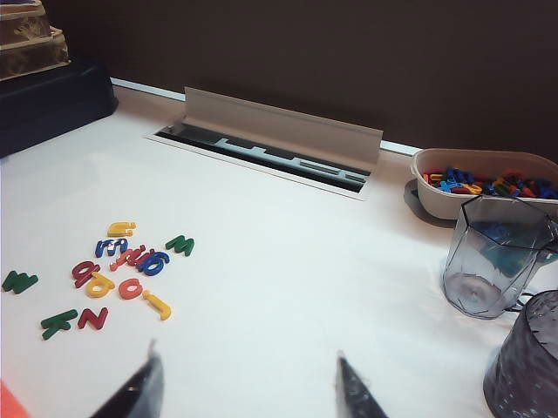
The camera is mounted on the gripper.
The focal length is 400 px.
**Question:** How far left or right of the fingertips is the dark textured cup at pixel column 520, row 387?
**Answer:** From here, 17.8cm right.

**Question:** How far ahead along the tool axis is the dark textured cup at pixel column 520, row 387 from the TCP?
**Answer:** Around 11.9cm to go.

**Question:** how about the dark textured cup at pixel column 520, row 387, up or down from the tool axis in the gripper cam?
**Answer:** Shift down.

